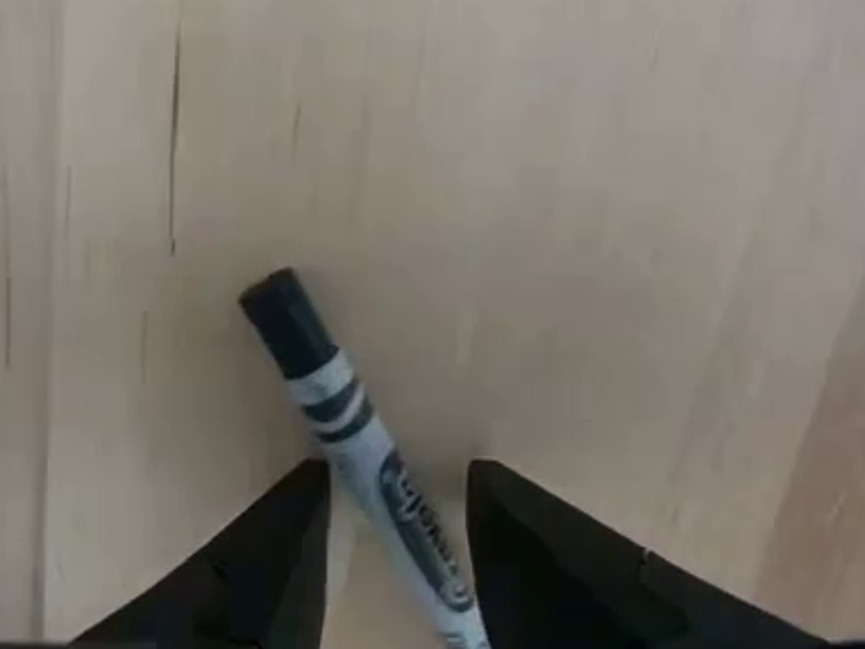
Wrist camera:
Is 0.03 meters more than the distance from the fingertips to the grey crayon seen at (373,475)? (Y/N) Y.
